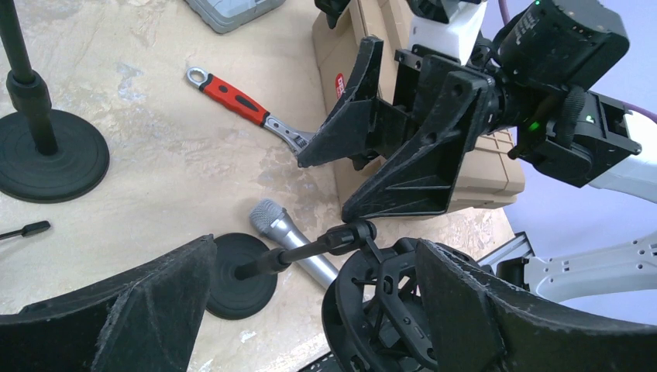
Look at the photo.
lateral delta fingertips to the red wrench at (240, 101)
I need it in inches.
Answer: 5.3 left
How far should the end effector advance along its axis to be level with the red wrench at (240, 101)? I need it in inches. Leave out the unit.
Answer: 14.3
